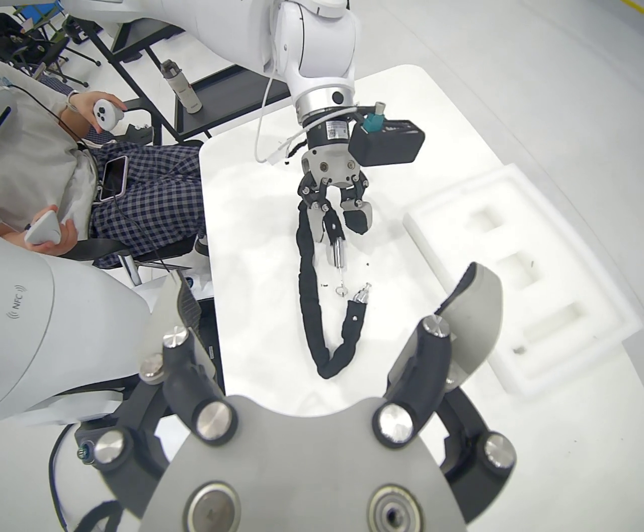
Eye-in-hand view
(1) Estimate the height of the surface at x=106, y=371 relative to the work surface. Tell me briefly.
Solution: Relative to the work surface, the height of the surface at x=106, y=371 is 10.8 cm.
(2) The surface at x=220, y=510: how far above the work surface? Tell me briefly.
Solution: The surface at x=220, y=510 is 35.6 cm above the work surface.
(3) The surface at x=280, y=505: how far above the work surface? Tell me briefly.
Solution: Relative to the work surface, the height of the surface at x=280, y=505 is 35.3 cm.
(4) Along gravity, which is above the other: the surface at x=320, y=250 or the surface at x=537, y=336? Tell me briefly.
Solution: The one that's higher is the surface at x=537, y=336.
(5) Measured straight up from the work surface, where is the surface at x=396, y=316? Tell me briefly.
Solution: The surface at x=396, y=316 is 0.0 cm above the work surface.
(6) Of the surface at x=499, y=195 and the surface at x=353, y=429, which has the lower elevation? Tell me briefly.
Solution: The one that's lower is the surface at x=499, y=195.
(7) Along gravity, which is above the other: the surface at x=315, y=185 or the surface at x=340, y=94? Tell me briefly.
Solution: The one that's higher is the surface at x=340, y=94.
